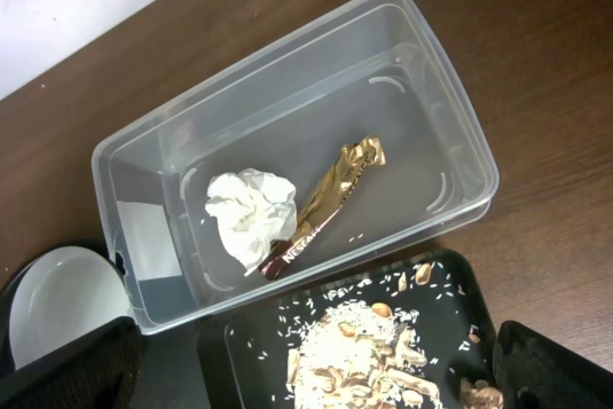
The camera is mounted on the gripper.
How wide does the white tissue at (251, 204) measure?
Approx. 8.3 centimetres
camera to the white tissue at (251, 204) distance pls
Approx. 35.5 centimetres
